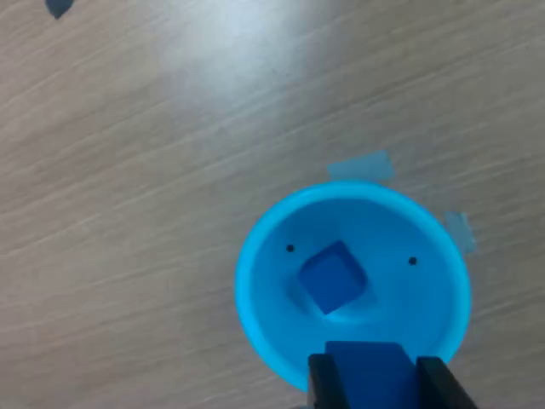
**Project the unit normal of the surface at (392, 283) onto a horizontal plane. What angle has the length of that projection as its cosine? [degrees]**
74

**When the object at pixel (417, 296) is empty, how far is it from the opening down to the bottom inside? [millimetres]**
72

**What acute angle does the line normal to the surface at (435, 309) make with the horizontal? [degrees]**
4

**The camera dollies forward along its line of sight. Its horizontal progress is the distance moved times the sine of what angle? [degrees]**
15

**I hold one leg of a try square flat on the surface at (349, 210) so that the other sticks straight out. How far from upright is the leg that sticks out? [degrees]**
17

